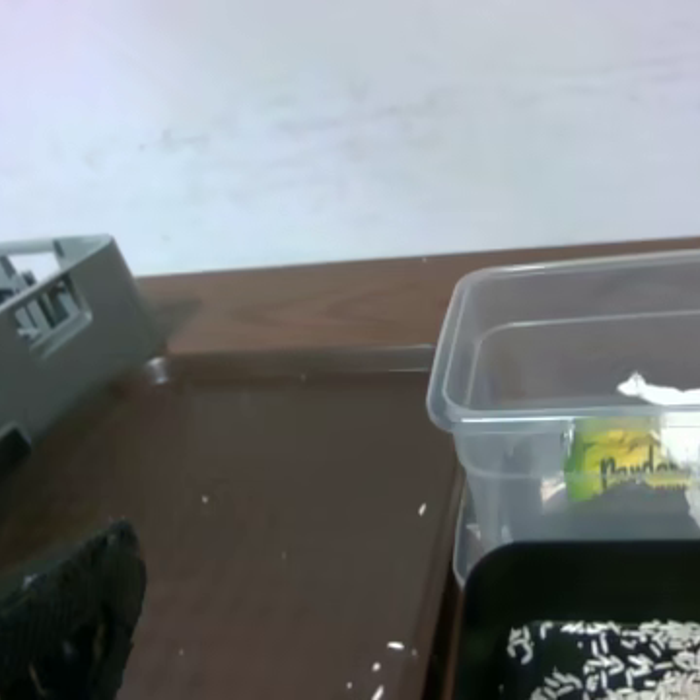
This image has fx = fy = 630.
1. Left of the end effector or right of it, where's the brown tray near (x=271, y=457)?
From what I can see, left.
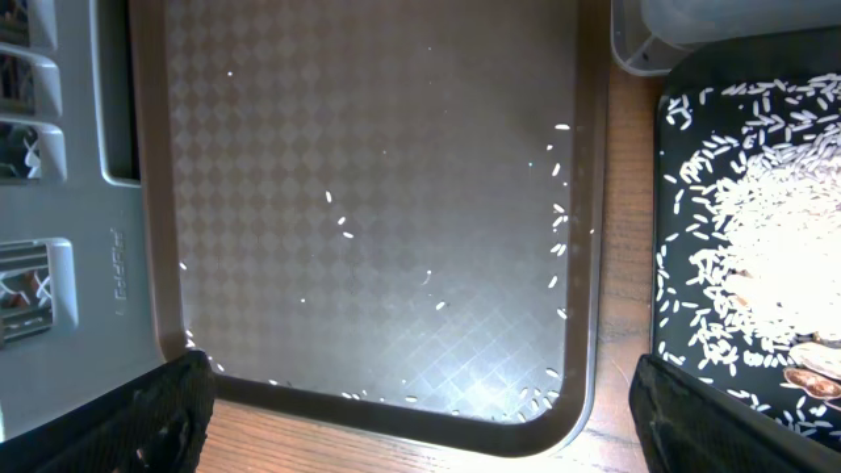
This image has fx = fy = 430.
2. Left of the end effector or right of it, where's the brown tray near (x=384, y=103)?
From what I can see, left.
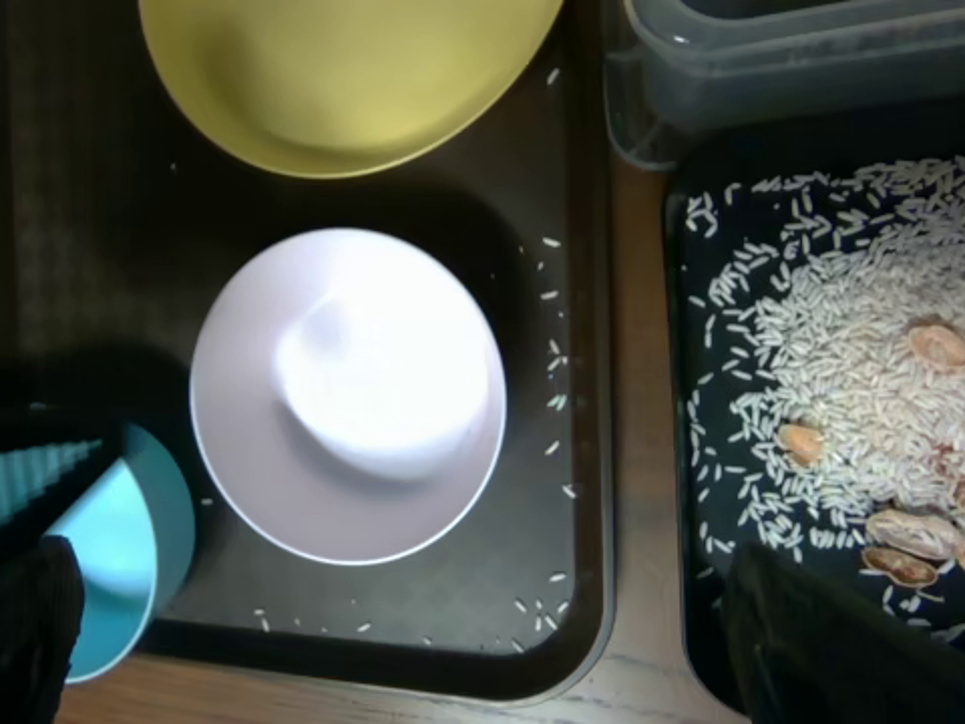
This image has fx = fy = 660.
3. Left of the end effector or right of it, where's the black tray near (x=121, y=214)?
From what I can see, left.
